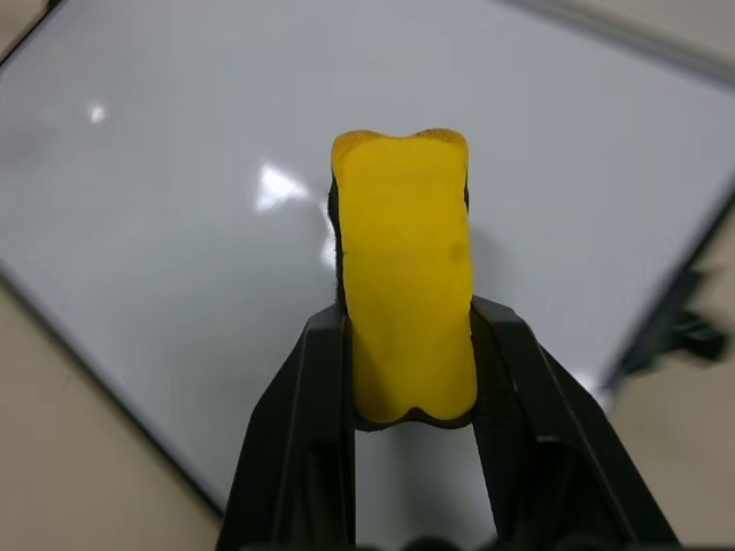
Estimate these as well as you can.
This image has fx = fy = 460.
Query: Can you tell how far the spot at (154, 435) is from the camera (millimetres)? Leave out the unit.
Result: 139
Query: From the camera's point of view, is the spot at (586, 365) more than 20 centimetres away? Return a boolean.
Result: False
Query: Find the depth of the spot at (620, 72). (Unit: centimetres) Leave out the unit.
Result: 14.5
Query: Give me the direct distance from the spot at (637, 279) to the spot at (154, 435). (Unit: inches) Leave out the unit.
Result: 5.9
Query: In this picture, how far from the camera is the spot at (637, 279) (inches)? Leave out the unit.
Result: 5.0
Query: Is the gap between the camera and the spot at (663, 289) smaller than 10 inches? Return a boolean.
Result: True
